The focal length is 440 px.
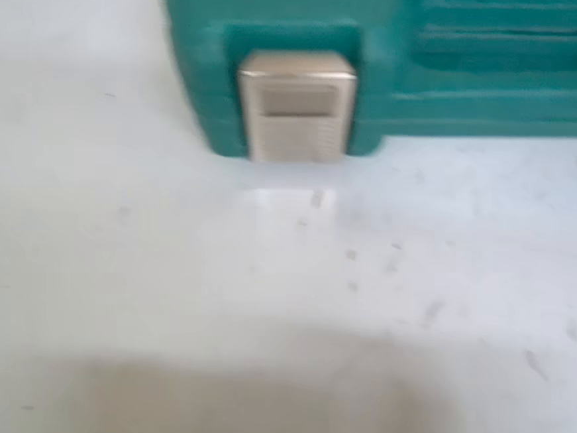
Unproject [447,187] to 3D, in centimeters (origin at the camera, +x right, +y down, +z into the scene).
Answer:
(6.1, -1.0, 16.3)

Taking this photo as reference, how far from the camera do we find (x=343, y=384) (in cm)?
13.1

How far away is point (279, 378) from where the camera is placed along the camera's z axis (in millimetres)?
133

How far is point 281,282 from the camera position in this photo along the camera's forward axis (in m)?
0.147

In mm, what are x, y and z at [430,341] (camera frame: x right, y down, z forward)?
(45, 37, 137)

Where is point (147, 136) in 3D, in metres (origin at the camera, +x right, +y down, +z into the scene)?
(-0.053, -0.028, 0.175)

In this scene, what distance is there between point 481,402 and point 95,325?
119 millimetres

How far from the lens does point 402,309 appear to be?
142 millimetres

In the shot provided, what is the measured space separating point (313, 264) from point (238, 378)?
0.041 meters

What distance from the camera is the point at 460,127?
146mm

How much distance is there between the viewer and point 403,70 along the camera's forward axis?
0.431ft

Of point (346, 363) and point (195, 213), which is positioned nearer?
point (346, 363)

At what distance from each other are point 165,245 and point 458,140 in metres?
0.117

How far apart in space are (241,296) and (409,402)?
0.060 meters

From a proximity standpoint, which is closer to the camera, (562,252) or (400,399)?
(400,399)

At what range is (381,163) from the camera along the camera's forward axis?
6.64 inches

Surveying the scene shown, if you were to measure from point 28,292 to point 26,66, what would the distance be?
0.313 feet

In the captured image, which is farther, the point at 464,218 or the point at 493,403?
the point at 464,218

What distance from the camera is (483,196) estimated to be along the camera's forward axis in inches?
6.35

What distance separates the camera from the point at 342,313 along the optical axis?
0.142 meters

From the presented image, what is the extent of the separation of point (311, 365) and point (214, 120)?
78 millimetres
